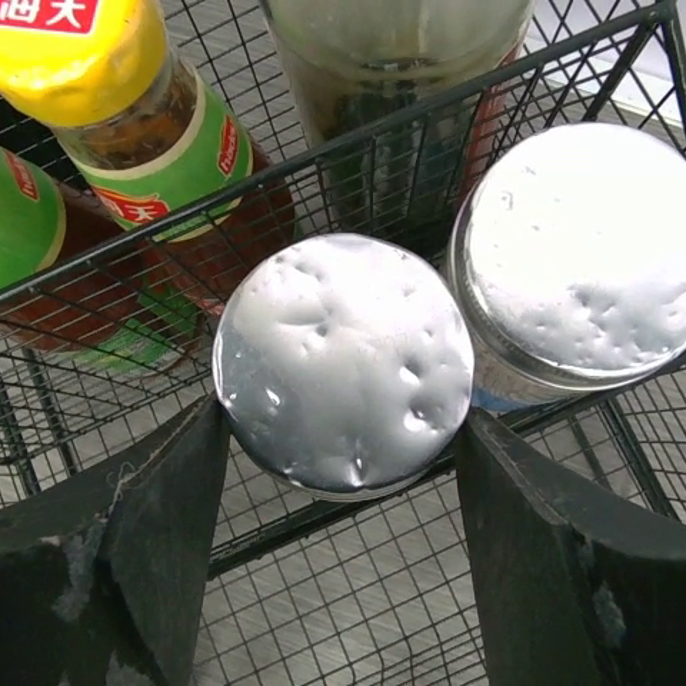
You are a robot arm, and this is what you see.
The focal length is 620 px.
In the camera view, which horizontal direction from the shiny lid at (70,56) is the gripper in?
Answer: right
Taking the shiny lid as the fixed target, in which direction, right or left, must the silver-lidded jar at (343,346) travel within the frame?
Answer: left
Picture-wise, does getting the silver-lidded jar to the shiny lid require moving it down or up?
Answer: up
